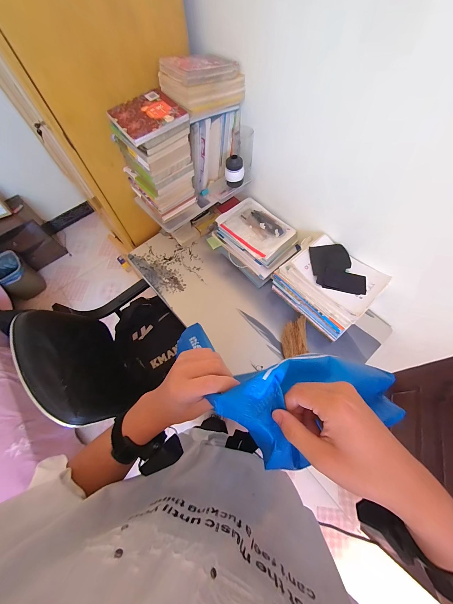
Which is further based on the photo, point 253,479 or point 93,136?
point 93,136

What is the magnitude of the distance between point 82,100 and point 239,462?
97.8 centimetres

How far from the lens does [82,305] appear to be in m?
1.810

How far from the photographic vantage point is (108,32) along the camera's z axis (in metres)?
0.577

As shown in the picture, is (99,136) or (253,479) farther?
(99,136)

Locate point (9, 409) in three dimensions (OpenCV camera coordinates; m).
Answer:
(-0.999, 0.493, 1.063)

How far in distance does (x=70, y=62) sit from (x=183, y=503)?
0.954 m

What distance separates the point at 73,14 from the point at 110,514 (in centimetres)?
96.5

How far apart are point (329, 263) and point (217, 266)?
43.7cm

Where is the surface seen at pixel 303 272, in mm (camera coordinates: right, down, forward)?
(247, -95, 739)

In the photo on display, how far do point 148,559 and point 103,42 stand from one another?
0.995 meters

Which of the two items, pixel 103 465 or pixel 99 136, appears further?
pixel 99 136

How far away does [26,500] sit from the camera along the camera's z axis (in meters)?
0.259

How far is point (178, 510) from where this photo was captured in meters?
0.282

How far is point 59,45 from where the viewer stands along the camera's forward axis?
543mm

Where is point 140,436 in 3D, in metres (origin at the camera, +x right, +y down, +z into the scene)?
(-0.117, 0.183, 0.314)

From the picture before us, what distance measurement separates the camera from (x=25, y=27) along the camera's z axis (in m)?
0.491

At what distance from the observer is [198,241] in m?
1.026

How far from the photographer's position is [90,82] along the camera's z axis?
0.620 m

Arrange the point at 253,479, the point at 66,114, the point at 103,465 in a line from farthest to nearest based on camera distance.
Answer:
the point at 66,114 > the point at 253,479 > the point at 103,465

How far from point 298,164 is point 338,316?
1.812 ft

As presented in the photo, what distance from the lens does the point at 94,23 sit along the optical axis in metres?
0.555

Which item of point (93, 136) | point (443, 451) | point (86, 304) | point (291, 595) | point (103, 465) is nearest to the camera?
point (291, 595)
